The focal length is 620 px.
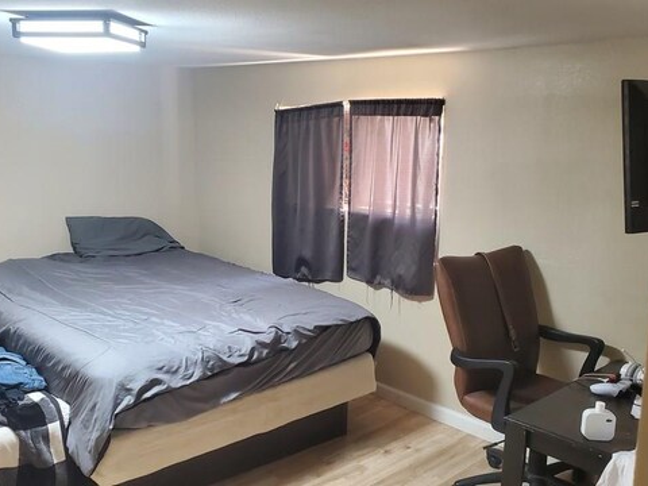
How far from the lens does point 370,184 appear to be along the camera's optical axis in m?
3.81

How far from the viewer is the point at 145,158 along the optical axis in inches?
188

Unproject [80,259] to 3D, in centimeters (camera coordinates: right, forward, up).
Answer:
(-168, 420, -12)

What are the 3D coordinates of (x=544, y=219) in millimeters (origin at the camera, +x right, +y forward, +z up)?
(1088, 3150, 117)

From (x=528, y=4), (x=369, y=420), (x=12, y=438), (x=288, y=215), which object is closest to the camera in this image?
(x=528, y=4)

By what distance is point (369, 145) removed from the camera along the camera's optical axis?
12.5 feet

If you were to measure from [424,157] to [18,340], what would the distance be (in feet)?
7.63

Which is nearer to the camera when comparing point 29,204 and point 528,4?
point 528,4

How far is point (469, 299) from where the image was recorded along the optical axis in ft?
9.57

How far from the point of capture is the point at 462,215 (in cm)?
346

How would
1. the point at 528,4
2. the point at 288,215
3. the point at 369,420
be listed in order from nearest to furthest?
the point at 528,4 → the point at 369,420 → the point at 288,215

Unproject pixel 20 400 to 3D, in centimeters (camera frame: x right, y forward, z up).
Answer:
(-125, 250, -65)

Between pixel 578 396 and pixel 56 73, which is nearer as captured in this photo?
pixel 578 396

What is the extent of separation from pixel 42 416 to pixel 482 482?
1921 mm

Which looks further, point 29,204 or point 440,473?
point 29,204

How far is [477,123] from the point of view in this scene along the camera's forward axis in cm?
335

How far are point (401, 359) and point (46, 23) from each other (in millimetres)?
2655

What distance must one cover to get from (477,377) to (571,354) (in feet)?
1.78

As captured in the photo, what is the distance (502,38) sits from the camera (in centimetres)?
274

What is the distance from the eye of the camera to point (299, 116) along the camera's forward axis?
4150 millimetres

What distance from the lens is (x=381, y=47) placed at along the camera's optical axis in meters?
3.06

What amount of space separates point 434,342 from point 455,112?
1305mm

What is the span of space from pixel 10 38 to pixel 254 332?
6.36ft
